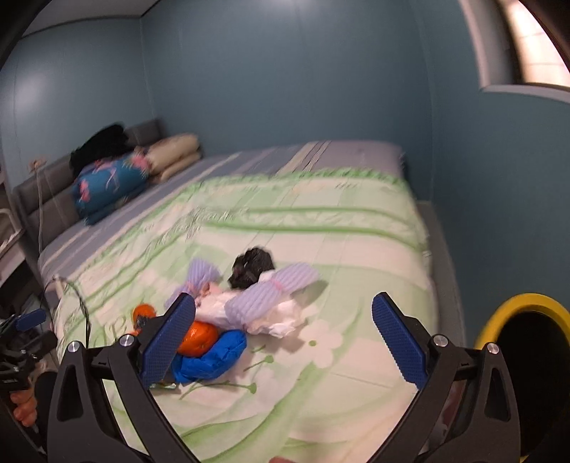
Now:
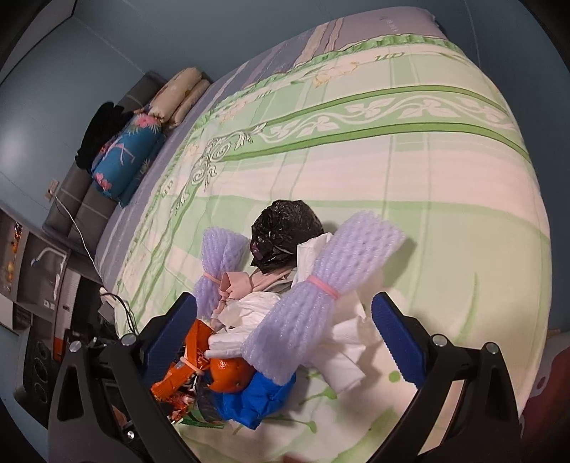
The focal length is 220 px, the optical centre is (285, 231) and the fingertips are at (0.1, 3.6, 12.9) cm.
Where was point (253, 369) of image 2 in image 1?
[222, 331]
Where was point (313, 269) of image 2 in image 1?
[271, 277]
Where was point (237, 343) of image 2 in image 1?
[214, 313]
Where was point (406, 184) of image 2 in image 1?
[328, 256]
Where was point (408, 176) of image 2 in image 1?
[330, 252]
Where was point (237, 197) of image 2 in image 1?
[216, 250]
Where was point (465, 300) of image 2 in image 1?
[352, 313]
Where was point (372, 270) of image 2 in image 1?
[301, 285]
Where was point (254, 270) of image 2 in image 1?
[223, 290]
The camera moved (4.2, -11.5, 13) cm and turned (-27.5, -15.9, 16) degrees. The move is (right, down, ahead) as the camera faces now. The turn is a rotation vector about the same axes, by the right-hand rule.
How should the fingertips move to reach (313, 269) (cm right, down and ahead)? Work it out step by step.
In image 1: (271, 277)
Lens distortion: small
Corrected for the turn = (271, 277) rotated by (27.5, 15.9, -16) degrees = (332, 163)
Disparity in y = 163 - 269 = -106 px
Pixels from centre = 163 - 231 = -68 px
Depth = (focal length · move down - pixels from centre · move ahead) / disparity = (220 · (-11.5) - (-68) · 13) / (-106) = (-2530 - (-884)) / (-106) = -1646 / (-106) = 15.5 cm
Right of the camera = (x - centre x) · depth / focal length = (313 - 285) · 15.5 / 220 = 2.0 cm
Down from the camera = (y - centre y) · depth / focal length = (269 - 231) · 15.5 / 220 = 2.7 cm
From the fingertips = (right, down, depth) - fingertips = (2.0, 2.7, 15.5) - (0.1, 3.6, 12.9) = (1.9, -0.9, 2.6) cm
Between the fingers? no
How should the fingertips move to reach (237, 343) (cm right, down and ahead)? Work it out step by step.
In image 1: (214, 313)
Lens distortion: large, but it has little effect on this depth
Corrected for the turn = (214, 313) rotated by (27.5, 15.9, -16) degrees = (289, 210)
Disparity in y = 210 - 343 = -133 px
Pixels from centre = 210 - 231 = -21 px
Depth = (focal length · move down - pixels from centre · move ahead) / disparity = (220 · (-11.5) - (-21) · 13) / (-133) = (-2530 - (-273)) / (-133) = -2257 / (-133) = 17.0 cm
Right of the camera ≈ -4.2 cm
Down from the camera ≈ 9.8 cm
From the fingertips = (right, down, depth) - fingertips = (-4.2, 9.8, 17.0) - (0.1, 3.6, 12.9) = (-4.3, 6.2, 4.1) cm
Between the fingers? no
